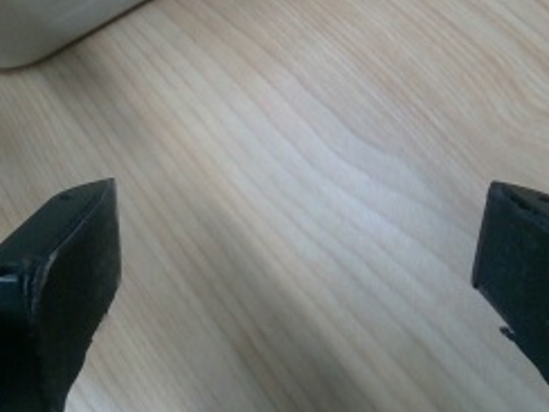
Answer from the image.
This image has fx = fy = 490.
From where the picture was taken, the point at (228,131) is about 17.2 centimeters away.
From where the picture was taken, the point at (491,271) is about 8.9 centimeters away.
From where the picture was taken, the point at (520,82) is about 16.9 centimeters away.
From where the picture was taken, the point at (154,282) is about 14.9 centimeters away.
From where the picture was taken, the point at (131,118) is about 17.9 centimeters away.
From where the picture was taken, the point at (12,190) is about 16.9 centimeters away.
